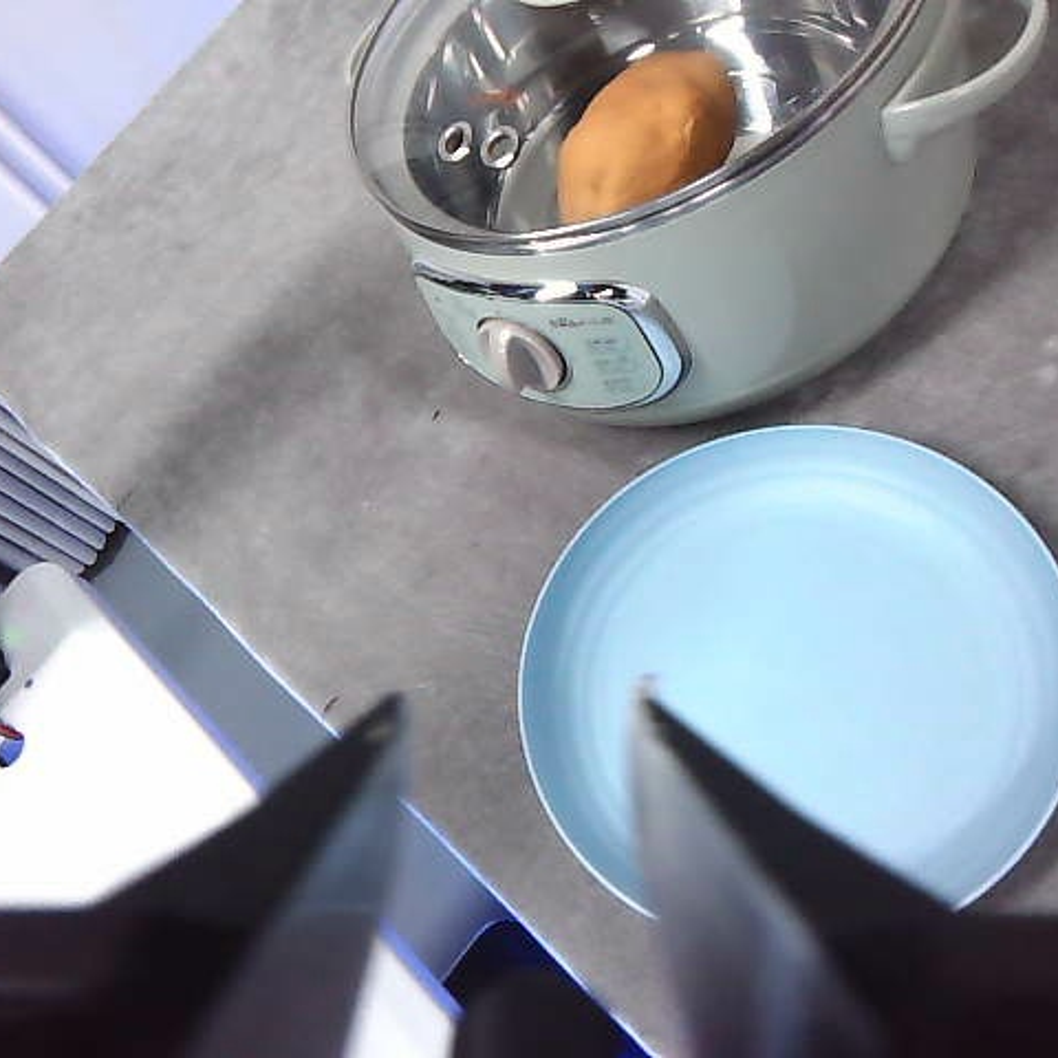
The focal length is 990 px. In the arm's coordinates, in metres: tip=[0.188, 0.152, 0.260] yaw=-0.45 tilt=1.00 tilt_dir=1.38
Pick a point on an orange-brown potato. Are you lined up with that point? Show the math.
Orange-brown potato: at (657, 131)
Where the gripper would land if lowered straight down: (788, 997)
Offset right in the picture ≈ 0.007 m (as if seen from straight overhead; perspective puts the point's pixel left of the landing spot)
Offset up in the picture ≈ 0.301 m
Picture right, in the arm's axes = (cos(yaw), sin(yaw)) = (cos(-0.45), sin(-0.45)) = (0.900, -0.435)
Picture up, in the arm's axes = (-sin(yaw), cos(yaw)) = (0.435, 0.900)
Move = offset right · picture right + offset up · picture up = 0.007 · (0.900, -0.435) + 0.301 · (0.435, 0.900) = (0.137, 0.268) m
Goal = tip + move = (0.188, 0.152) + (0.137, 0.268) = (0.325, 0.420) m
Length of the move = √(0.137² + 0.268²) = 0.301 m
Lined up (within 0.02 m)? 0.301 ≥ 0.02, so no
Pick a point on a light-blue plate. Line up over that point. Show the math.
Light-blue plate: at (834, 596)
Where the gripper would land if lowered straight down: (788, 997)
Offset right in the picture ≈ 0.038 m
Offset up in the picture ≈ 0.137 m
Picture right, in the arm's axes = (cos(yaw), sin(yaw)) = (cos(-0.45), sin(-0.45)) = (0.900, -0.435)
Picture up, in the arm's axes = (-sin(yaw), cos(yaw)) = (0.435, 0.900)
Move = offset right · picture right + offset up · picture up = 0.038 · (0.900, -0.435) + 0.137 · (0.435, 0.900) = (0.094, 0.107) m
Goal = tip + move = (0.188, 0.152) + (0.094, 0.107) = (0.282, 0.259) m
Length of the move = √(0.094² + 0.107²) = 0.142 m
Lined up already (within 0.02 m)? 0.142 ≥ 0.02, so no
